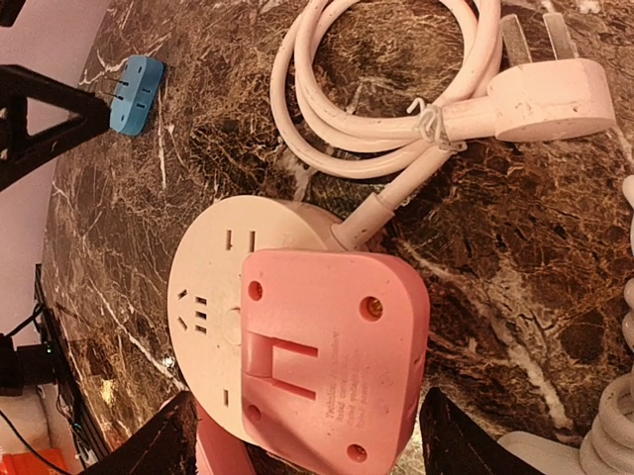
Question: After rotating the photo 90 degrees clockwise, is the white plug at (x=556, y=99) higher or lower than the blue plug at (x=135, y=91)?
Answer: lower

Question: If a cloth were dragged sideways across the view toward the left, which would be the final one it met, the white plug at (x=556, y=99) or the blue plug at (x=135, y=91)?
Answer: the blue plug

